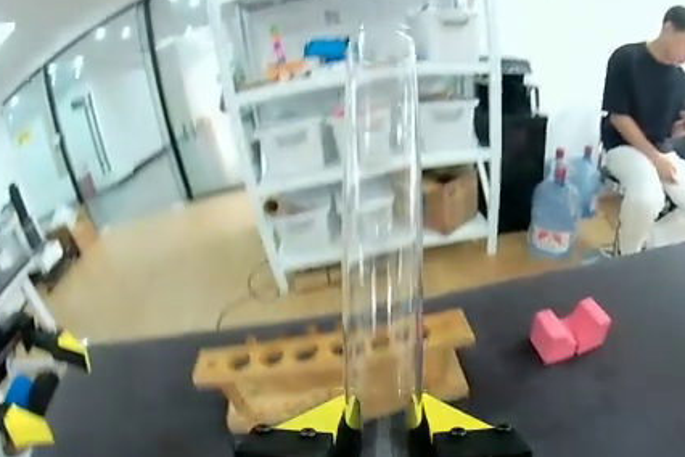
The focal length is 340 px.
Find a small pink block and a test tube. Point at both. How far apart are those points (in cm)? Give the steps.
Small pink block: at (552, 338), depth: about 31.1 cm
Test tube: at (380, 213), depth: about 10.1 cm
Offset in the image plane: about 18.2 cm
Depth offset = 31.1 - 10.1 = 21.0 cm
Straight-line distance = sqrt(offset in the image plane^2 + depth offset^2) = sqrt(18.2^2 + 21.0^2) = 27.8 cm
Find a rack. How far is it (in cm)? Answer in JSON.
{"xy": [295, 0], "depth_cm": 127.8}
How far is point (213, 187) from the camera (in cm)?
309.5
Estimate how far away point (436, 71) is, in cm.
121.3
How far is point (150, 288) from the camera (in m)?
1.880
